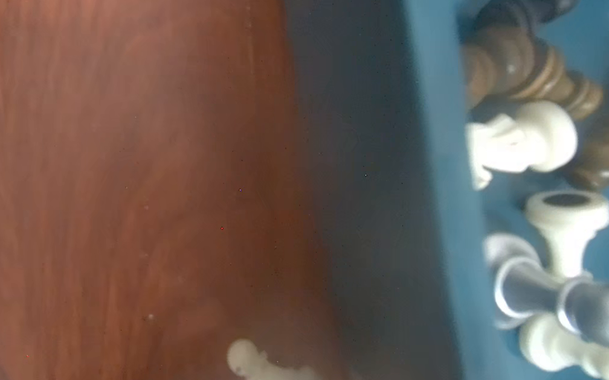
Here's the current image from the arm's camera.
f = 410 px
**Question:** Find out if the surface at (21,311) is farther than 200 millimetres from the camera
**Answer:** No.

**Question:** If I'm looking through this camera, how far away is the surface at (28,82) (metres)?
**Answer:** Close to 0.090 metres.

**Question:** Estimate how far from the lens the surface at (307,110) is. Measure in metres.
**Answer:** Close to 0.106 metres.

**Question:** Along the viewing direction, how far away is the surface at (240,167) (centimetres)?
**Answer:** 11.1 centimetres, roughly.

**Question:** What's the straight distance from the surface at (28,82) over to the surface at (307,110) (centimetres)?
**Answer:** Roughly 7.2 centimetres in a straight line.

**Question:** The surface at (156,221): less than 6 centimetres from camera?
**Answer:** No.

